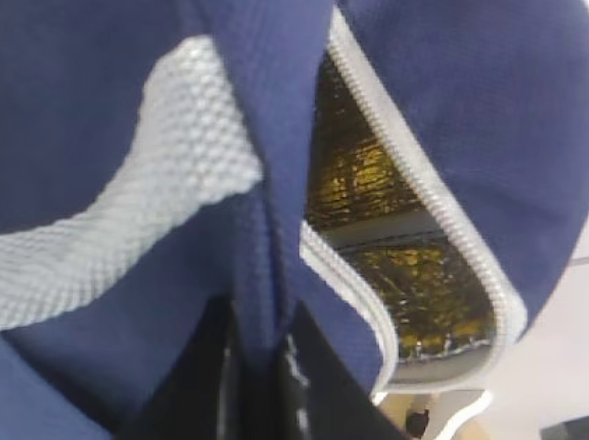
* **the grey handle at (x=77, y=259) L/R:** Left.
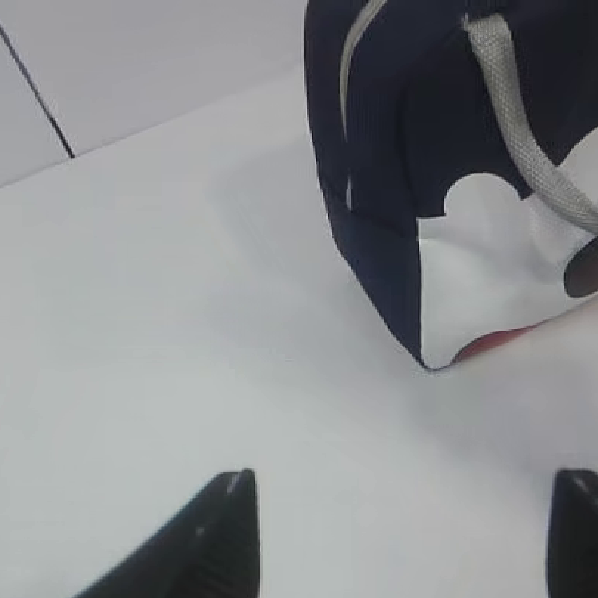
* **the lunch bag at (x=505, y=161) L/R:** Right.
